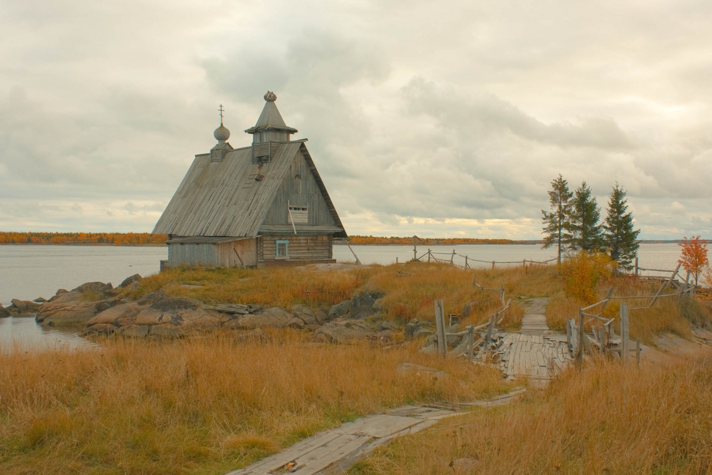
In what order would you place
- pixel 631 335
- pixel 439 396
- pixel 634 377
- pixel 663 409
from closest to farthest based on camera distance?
pixel 663 409 < pixel 634 377 < pixel 439 396 < pixel 631 335

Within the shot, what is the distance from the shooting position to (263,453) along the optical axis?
746 centimetres

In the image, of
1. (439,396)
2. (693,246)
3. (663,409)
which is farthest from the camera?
(693,246)

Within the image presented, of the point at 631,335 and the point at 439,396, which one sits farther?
the point at 631,335

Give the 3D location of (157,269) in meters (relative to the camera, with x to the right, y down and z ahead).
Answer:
(-24.74, 3.98, 80.42)

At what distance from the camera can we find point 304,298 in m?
31.9

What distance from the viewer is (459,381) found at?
449 inches

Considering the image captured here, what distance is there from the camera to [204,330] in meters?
26.3

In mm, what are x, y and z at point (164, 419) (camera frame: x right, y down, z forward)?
(-2445, 2331, 8237)

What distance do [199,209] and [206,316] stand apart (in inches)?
579

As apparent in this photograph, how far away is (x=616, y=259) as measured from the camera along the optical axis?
49978mm

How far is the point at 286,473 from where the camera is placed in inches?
267

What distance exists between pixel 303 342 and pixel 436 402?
11311 millimetres

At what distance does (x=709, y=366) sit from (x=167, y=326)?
22387 millimetres

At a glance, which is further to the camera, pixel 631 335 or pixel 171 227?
pixel 171 227

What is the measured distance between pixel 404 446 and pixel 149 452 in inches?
113

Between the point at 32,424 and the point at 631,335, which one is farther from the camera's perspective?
the point at 631,335

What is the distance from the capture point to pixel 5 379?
9187mm

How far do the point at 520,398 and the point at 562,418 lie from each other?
2.82m

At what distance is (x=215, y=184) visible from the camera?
42945 mm

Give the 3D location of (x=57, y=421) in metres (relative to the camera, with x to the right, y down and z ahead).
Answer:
(-3.48, 2.15, 7.56)

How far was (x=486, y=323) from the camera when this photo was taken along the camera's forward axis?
1891 cm

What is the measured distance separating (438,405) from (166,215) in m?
36.8
